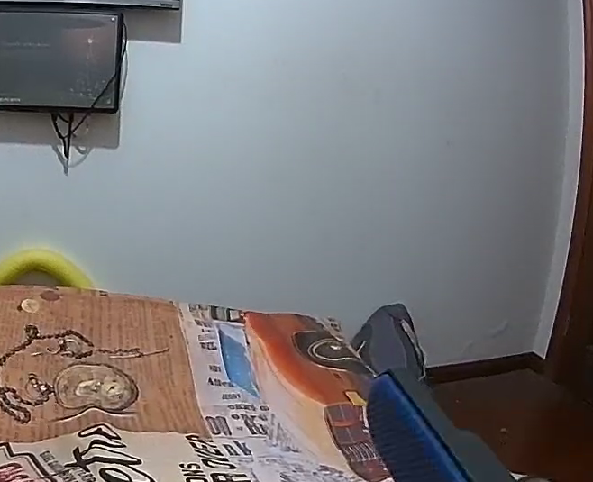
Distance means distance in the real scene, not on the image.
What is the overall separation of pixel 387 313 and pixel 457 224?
45.6cm

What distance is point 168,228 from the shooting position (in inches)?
65.53

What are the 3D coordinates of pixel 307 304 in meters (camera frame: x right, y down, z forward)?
(0.042, 0.217, 1.903)

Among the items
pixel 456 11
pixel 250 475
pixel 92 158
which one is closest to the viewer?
pixel 250 475

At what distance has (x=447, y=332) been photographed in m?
2.178

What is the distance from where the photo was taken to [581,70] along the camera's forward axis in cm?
211.3

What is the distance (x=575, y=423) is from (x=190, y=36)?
201.4 centimetres

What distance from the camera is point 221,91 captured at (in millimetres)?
1634

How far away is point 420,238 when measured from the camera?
2.018 meters

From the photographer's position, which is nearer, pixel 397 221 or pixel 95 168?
pixel 95 168

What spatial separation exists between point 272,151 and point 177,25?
490mm

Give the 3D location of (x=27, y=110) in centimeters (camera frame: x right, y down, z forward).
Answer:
(-73.6, -36.9, 137.9)

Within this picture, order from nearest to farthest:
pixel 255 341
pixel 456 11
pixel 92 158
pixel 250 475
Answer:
pixel 250 475, pixel 255 341, pixel 92 158, pixel 456 11

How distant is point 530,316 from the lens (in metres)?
2.357

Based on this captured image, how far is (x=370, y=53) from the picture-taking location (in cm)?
179.6

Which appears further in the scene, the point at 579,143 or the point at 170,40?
the point at 579,143

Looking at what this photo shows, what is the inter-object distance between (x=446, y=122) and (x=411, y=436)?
198.7 centimetres

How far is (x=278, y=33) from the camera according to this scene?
1.664 metres

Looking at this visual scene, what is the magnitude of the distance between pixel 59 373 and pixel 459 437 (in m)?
0.803

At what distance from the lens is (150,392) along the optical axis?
0.806m

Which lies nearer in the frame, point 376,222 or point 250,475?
point 250,475

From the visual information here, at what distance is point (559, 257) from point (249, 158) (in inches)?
59.02

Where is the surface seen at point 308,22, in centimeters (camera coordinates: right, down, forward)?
(6.5, -69.2, 169.4)
